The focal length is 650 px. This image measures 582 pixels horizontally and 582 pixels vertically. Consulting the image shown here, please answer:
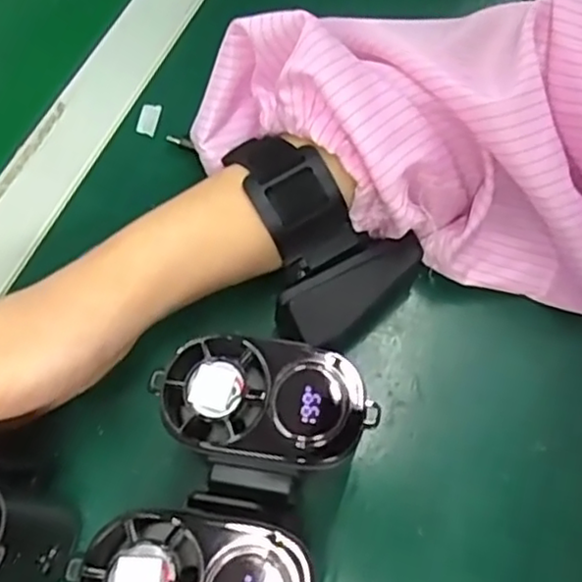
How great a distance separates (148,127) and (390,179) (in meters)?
0.160

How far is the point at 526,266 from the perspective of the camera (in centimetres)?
30.0

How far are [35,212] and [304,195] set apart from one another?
158 millimetres

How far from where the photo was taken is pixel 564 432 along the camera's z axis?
0.952 feet

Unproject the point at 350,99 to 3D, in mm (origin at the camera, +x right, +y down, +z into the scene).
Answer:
(24, -76, 249)

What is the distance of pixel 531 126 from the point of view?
0.248 metres

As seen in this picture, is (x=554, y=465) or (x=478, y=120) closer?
(x=478, y=120)

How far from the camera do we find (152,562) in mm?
206

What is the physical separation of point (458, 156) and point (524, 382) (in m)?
0.108

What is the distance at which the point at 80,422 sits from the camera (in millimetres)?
303

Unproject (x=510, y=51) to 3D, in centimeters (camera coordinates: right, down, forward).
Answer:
(9.4, -10.1, 25.7)

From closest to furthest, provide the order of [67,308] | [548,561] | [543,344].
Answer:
[67,308], [548,561], [543,344]

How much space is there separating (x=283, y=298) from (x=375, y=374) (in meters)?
0.059

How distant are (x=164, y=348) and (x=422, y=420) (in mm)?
121

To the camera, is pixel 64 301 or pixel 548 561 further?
pixel 548 561

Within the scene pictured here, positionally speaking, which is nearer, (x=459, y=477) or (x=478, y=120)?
(x=478, y=120)

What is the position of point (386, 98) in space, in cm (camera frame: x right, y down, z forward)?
(3.9, -8.0, 25.8)

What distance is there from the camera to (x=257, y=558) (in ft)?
0.678

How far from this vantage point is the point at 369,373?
0.303 meters

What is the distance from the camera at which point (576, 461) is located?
28.5 cm

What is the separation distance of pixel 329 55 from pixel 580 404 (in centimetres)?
19.0

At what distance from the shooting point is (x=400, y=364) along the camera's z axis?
30.4 centimetres

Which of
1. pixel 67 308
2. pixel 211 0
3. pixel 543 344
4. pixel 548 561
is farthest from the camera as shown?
pixel 211 0
